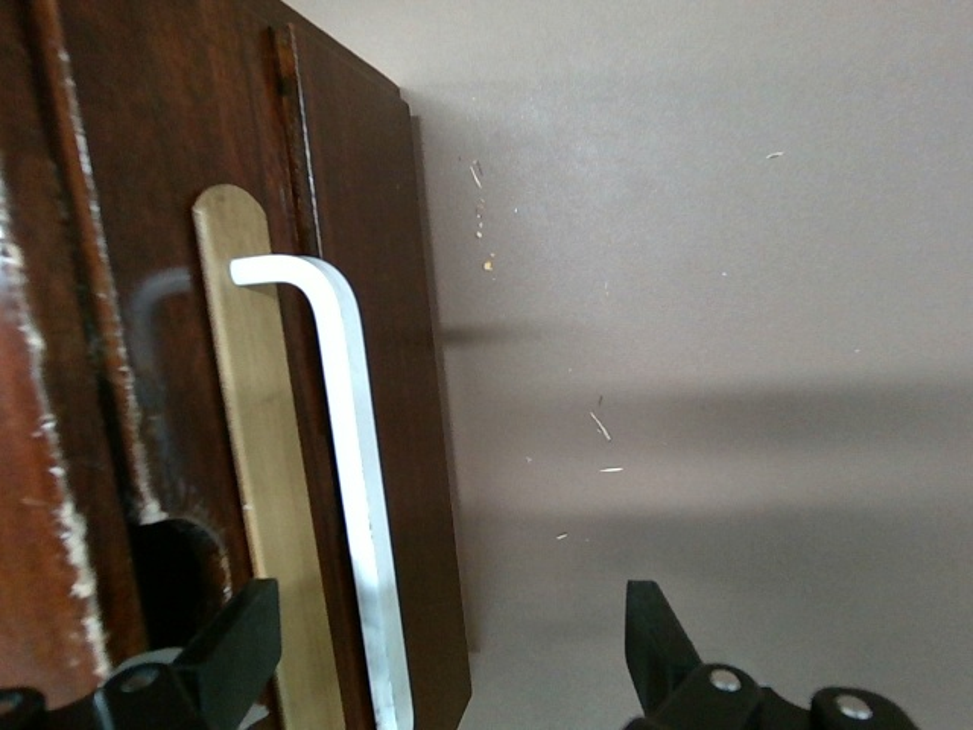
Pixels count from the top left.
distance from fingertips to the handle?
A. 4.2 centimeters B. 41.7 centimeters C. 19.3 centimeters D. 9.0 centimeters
D.
